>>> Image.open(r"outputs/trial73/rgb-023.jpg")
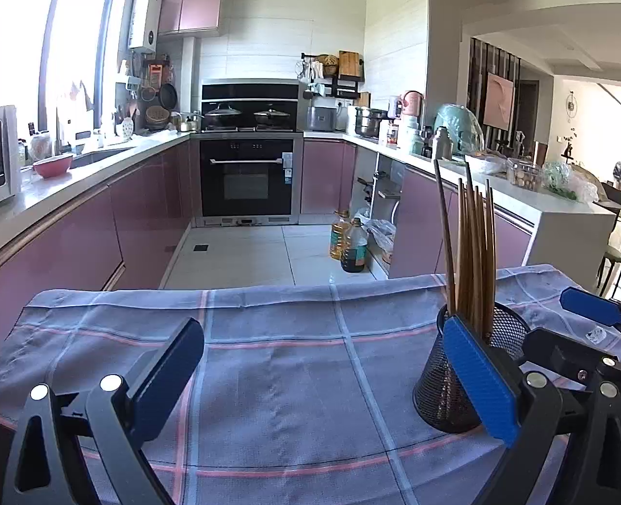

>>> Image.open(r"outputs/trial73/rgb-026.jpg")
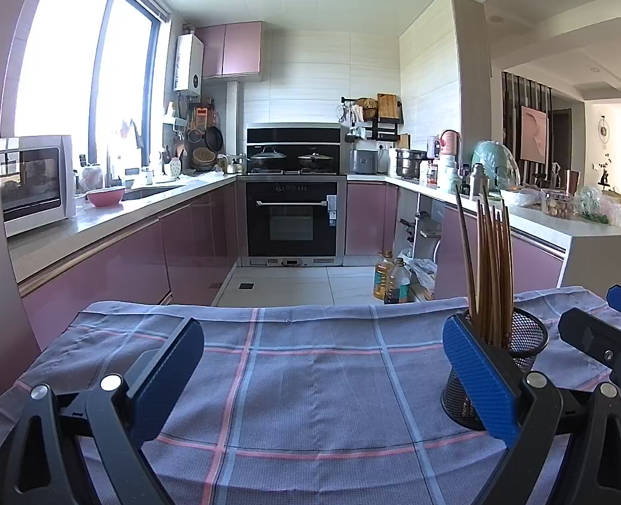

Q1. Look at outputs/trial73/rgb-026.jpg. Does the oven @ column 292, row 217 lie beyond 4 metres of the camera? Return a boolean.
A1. False

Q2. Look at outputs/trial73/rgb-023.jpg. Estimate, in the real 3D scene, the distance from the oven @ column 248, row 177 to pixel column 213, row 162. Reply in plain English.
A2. ~0.3 metres

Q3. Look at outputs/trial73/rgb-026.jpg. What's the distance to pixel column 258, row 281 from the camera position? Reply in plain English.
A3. 2.3 metres or so.

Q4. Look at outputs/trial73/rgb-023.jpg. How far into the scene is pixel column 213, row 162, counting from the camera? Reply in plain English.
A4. It's about 2.2 metres away.

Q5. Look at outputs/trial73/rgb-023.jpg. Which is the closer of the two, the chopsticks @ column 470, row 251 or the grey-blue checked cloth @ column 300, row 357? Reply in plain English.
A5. The chopsticks, it seems.

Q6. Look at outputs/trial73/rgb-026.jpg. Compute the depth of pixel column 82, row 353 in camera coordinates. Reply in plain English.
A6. I'd estimate 0.3 metres.

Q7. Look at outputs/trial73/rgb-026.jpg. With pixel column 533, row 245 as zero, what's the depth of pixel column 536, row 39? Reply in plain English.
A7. Approximately 1.0 metres.

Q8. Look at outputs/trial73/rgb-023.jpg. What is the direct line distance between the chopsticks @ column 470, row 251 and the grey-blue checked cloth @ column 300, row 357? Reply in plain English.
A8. About 0.2 metres apart.

